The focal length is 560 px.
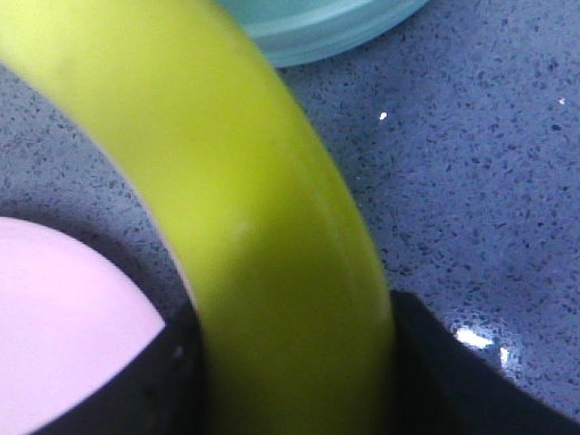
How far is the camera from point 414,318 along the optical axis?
0.325ft

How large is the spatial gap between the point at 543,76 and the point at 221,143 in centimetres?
17.4

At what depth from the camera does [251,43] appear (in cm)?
9.4

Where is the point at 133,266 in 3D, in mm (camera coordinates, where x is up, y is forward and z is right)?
(-20, 236, -65)

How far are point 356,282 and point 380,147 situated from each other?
14.3cm

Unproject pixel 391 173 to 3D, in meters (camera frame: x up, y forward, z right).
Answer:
(0.018, 0.222, 0.041)

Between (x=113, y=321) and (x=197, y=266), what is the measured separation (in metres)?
0.14

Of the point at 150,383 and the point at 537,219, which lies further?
the point at 537,219

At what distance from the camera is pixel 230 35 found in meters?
0.09

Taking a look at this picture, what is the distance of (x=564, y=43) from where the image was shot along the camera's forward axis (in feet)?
0.71

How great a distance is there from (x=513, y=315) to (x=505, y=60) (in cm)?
9.9

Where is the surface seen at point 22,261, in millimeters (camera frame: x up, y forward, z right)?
(-18, 230, -108)

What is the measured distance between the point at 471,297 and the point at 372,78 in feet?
0.31

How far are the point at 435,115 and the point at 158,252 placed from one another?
0.414 ft

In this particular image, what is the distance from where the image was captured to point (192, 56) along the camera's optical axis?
8.9cm

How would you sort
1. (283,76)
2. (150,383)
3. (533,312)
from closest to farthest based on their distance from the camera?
(150,383) < (533,312) < (283,76)

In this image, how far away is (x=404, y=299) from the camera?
4.22 inches

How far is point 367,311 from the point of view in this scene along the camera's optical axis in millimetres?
91

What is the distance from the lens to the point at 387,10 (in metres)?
0.15

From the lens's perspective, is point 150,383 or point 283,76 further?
point 283,76

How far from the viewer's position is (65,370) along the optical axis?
23.4 centimetres

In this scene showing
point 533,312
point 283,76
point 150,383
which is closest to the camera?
point 150,383
